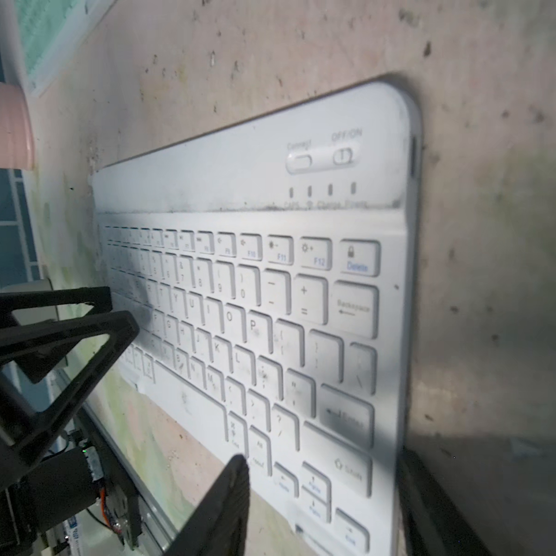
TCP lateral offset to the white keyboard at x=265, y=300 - Left 1.9 centimeters.
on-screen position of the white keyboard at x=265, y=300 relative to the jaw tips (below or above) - Above.
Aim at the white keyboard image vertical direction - Up.
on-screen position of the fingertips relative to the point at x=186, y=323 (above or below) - Below.
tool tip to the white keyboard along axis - 3.9 centimeters.
